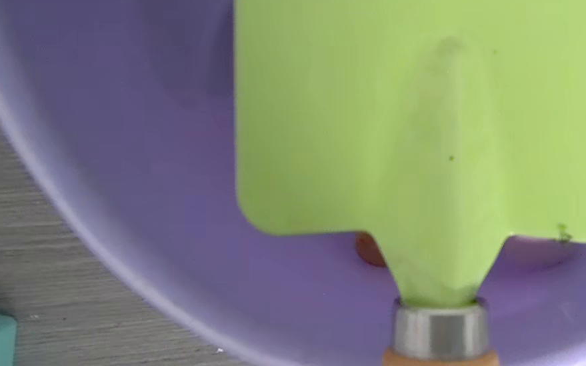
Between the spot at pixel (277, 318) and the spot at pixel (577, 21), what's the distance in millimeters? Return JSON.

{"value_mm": 90}

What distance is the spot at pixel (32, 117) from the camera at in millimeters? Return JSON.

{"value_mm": 113}

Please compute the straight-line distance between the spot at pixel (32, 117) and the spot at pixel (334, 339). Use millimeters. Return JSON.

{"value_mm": 78}

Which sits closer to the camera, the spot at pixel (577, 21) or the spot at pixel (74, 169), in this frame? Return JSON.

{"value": "spot at pixel (577, 21)"}

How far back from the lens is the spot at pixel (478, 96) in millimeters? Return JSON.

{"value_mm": 76}

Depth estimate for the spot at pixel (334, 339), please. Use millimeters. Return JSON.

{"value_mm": 112}

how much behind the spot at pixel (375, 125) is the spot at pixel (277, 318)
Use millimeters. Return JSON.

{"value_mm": 34}

